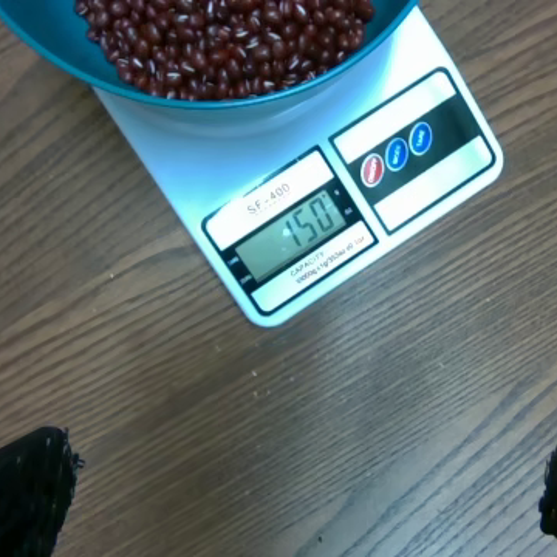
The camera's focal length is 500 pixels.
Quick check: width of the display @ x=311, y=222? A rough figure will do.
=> 2 cm
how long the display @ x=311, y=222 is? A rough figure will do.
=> 5 cm
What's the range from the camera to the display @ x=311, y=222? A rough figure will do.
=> 25 cm
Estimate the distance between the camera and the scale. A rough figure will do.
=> 24 cm
